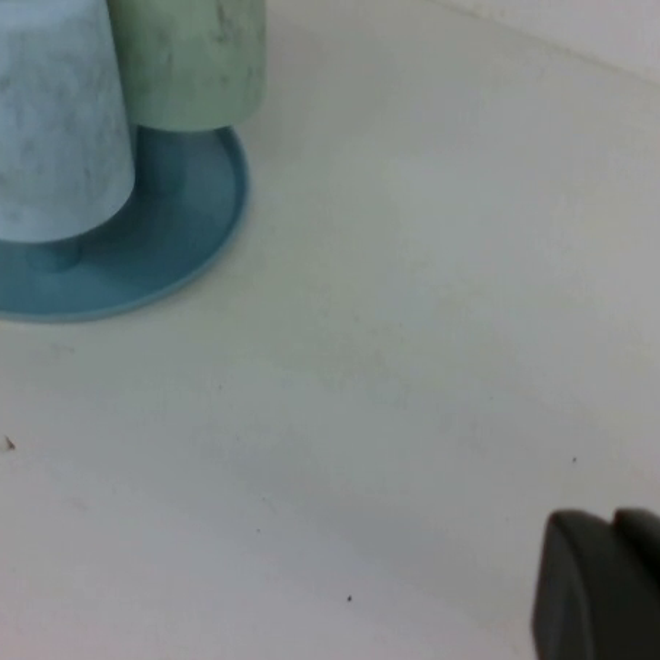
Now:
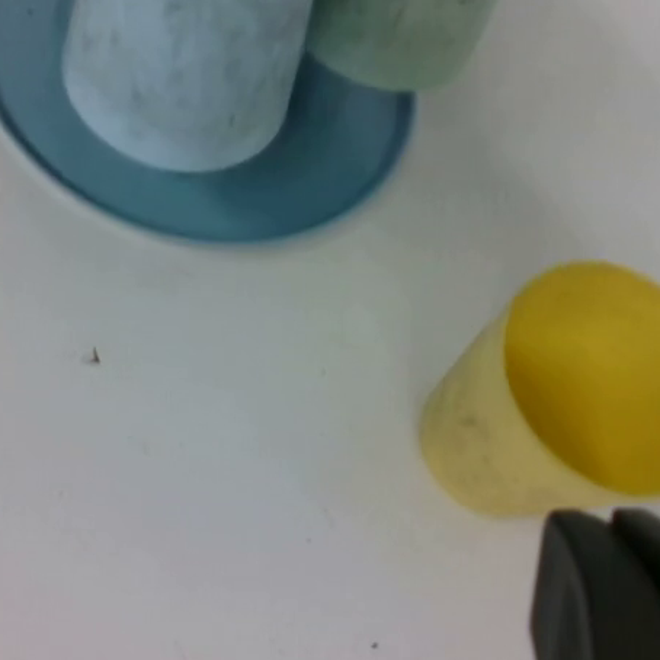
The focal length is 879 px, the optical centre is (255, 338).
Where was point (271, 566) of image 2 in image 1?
[251, 560]
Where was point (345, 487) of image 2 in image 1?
[295, 472]
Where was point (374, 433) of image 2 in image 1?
[305, 420]
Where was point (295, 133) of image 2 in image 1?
[150, 204]
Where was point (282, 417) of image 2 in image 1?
[218, 432]
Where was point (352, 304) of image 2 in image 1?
[248, 322]
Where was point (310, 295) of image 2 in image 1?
[208, 326]
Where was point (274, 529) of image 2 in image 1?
[243, 528]
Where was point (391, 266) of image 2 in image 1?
[272, 282]
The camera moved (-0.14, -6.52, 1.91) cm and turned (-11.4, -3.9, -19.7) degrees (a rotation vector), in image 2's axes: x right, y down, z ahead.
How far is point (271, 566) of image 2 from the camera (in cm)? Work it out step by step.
In image 1: (251, 560)
Lens distortion: small
Without the rotation = (251, 560) rotated by (11.4, 3.9, 19.7) degrees = (266, 380)
Parallax in y = 380 - 566 = -186 px
Pixels from centre = 380 - 338 = 42 px
Depth = (focal length * move down - pixels from centre * move ahead) / parallax = (879 * (-6.52) - 42 * 1.91) / (-186) = (-5731.08 - 80.22) / (-186) = -5811.3 / (-186) = 31.2 cm
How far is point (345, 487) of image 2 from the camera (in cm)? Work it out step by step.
In image 1: (295, 472)
Lens distortion: small
Without the rotation = (295, 472) rotated by (11.4, 3.9, 19.7) degrees = (336, 315)
Parallax in y = 315 - 487 = -172 px
Pixels from centre = 315 - 338 = -23 px
Depth = (focal length * move down - pixels from centre * move ahead) / parallax = (879 * (-6.52) - (-23) * 1.91) / (-172) = (-5731.08 - (-43.93)) / (-172) = -5687.15 / (-172) = 33.1 cm
